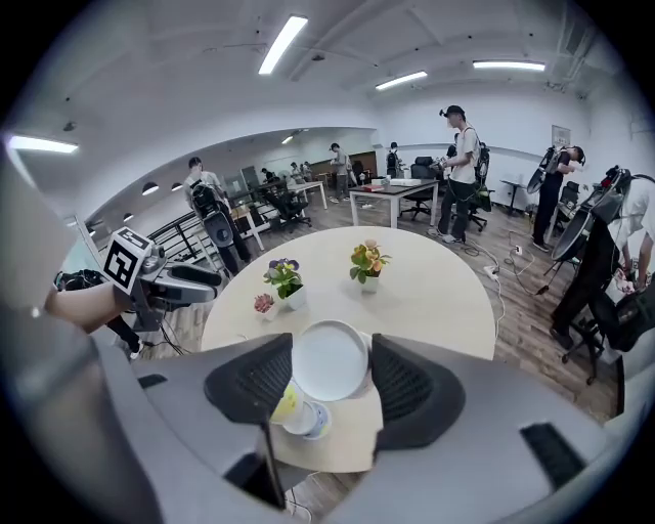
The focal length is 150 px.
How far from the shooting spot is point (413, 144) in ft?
11.927

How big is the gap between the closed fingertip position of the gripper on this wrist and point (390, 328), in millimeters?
313

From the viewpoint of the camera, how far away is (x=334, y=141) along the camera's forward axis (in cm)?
475.8

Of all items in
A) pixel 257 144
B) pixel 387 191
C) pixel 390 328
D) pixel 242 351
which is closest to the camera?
pixel 242 351

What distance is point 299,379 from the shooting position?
0.102 m

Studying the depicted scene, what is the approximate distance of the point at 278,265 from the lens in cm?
42.6

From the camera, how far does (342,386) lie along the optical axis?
98 mm

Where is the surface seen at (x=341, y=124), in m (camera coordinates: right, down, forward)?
(0.261, -3.737, 3.439)

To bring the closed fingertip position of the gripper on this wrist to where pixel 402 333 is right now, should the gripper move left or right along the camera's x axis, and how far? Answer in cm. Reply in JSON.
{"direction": "right", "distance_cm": 17.8}

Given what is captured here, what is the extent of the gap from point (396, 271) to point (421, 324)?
222 mm

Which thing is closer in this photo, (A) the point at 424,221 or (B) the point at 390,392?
(B) the point at 390,392

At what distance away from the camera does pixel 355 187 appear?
2058 millimetres

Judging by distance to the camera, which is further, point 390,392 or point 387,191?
point 387,191

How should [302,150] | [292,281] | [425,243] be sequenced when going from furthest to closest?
[302,150], [425,243], [292,281]

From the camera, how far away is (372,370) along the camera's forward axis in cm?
10.1

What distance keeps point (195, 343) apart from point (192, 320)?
416mm

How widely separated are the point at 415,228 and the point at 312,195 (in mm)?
3251

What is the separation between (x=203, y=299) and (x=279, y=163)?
562.6cm

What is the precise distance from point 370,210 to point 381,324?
3.594m

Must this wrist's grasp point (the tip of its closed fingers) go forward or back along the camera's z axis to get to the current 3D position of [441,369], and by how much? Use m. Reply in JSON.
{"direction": "back", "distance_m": 0.053}

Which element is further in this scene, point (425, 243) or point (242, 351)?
point (425, 243)

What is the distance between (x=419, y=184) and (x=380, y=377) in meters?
2.205

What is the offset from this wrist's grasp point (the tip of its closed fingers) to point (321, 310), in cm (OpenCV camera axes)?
(-2.2, 9.4, 33.5)

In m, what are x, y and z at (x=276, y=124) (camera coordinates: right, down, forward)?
(-1.215, -3.019, 2.670)

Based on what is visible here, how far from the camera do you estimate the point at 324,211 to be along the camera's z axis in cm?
393.1

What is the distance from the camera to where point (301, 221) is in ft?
11.029

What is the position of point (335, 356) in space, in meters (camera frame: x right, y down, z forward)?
(0.003, 0.072, 0.106)
